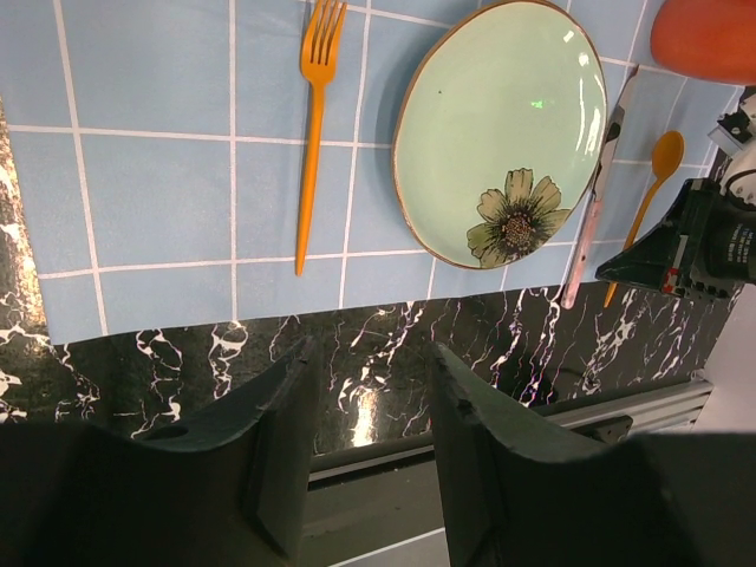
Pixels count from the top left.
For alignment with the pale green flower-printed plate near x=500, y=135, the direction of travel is right.
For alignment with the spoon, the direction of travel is right.
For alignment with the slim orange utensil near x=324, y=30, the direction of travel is left.
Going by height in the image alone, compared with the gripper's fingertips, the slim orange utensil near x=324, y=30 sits higher.
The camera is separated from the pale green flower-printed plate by 36.0 centimetres.
